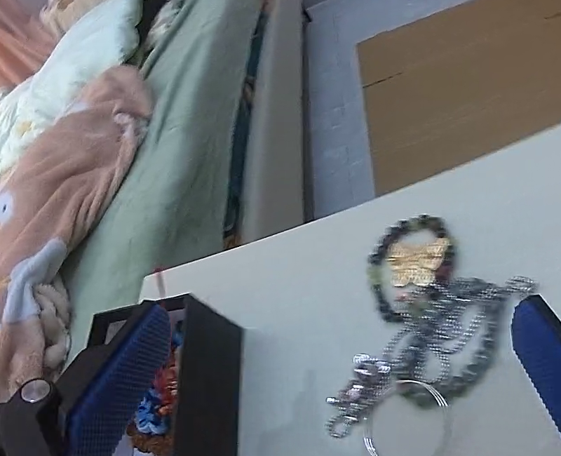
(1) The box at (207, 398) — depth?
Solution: 25.1 cm
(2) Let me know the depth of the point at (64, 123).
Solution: 59.9 cm
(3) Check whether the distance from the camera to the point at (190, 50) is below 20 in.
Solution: no
